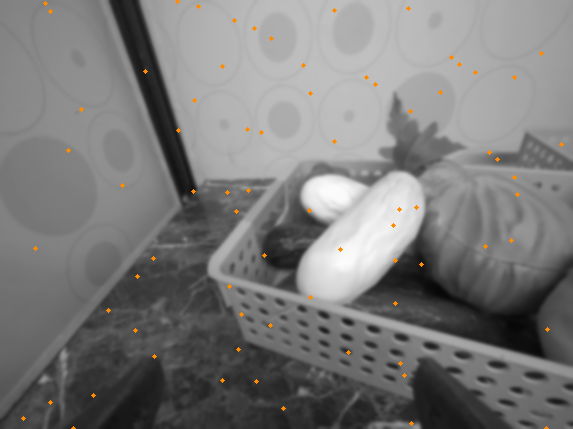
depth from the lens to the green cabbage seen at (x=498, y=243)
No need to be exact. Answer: approximately 149mm
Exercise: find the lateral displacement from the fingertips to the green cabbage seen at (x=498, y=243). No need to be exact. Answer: 126mm right
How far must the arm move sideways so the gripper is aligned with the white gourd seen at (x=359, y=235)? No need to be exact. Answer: 48mm right
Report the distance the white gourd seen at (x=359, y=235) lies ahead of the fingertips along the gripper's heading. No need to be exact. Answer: approximately 81mm
